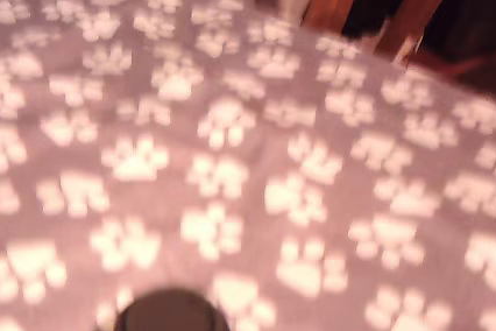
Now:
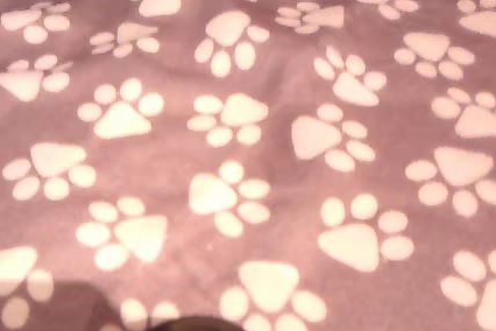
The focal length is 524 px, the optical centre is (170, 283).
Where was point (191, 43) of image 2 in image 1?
[195, 122]
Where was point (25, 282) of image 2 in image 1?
[44, 272]
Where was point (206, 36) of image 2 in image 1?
[208, 119]
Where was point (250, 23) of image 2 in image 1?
[242, 114]
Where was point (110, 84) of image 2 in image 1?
[128, 142]
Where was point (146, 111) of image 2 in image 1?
[154, 164]
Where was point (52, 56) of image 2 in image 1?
[86, 117]
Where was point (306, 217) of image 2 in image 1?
[269, 253]
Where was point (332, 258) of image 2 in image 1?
[284, 283]
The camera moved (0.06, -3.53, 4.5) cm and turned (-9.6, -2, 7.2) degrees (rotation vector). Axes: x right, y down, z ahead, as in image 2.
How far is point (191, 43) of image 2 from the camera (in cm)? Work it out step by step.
Match in image 1: (195, 122)
Lens distortion: small
With the camera's turn undone = (195, 122) rotated by (9.6, 2, -7.2) degrees = (188, 16)
Parallax in y = 16 - 43 = -27 px
Pixels from centre = 16 - 283 = -267 px
Depth = (focal length * move down - pixels from centre * move ahead) / parallax = (524 * (-3.53) - (-267) * 4.5) / (-27) = (-1849.72 - (-1201.5)) / (-27) = -648.22 / (-27) = 24.0 cm
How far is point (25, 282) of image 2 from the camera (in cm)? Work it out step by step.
Match in image 1: (44, 272)
Lens distortion: small
With the camera's turn undone = (44, 272) rotated by (9.6, 2, -7.2) degrees = (55, 199)
Parallax in y = 199 - 282 = -83 px
Pixels from centre = 199 - 283 = -84 px
Depth = (focal length * move down - pixels from centre * move ahead) / parallax = (524 * (-3.53) - (-84) * 4.5) / (-83) = (-1849.72 - (-378)) / (-83) = -1471.72 / (-83) = 17.7 cm
